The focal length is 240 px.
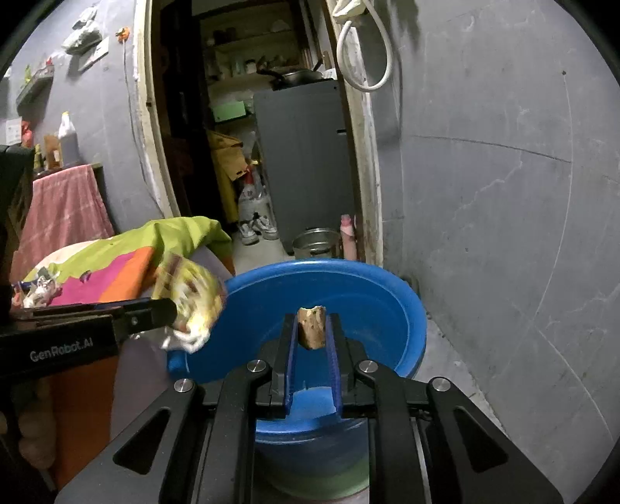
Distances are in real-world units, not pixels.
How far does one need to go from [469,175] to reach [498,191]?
9.5cm

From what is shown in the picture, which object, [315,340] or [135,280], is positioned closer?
[315,340]

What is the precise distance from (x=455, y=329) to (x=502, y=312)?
8.54 inches

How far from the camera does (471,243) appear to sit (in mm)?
463

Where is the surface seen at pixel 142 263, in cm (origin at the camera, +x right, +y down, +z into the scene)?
(-16.1, 0.5, 19.2)

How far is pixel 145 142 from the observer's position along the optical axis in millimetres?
595

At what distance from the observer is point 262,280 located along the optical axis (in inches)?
13.55

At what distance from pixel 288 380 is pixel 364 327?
27.6 centimetres

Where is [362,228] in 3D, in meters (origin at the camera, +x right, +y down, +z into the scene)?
(0.210, -0.116, 0.898)

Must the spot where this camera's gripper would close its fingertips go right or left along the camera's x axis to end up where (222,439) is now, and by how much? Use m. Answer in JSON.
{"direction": "left", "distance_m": 0.022}

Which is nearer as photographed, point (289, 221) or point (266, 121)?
point (266, 121)

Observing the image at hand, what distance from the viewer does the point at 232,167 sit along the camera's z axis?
5.032 feet

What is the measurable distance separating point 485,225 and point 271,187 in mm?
905

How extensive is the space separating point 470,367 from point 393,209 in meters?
0.585

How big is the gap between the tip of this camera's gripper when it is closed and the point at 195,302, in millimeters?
84

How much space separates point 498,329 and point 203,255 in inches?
23.21

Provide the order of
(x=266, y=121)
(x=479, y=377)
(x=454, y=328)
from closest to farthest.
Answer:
(x=479, y=377)
(x=454, y=328)
(x=266, y=121)

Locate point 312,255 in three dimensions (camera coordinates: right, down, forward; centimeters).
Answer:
(2.1, -1.1, 99.8)

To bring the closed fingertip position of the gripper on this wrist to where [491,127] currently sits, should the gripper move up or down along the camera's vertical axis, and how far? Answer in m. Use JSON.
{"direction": "up", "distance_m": 0.284}

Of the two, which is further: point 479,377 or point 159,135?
point 159,135

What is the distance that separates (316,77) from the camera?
1.040 meters

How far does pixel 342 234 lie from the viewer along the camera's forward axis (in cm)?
102.9

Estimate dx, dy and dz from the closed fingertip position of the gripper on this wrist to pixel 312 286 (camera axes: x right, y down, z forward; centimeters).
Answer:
(0.6, 0.5, 22.5)

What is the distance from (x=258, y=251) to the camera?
1402 mm

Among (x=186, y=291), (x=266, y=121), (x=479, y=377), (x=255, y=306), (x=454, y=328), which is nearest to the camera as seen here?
(x=186, y=291)

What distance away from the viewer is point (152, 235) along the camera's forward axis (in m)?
0.228

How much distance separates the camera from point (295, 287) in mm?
358
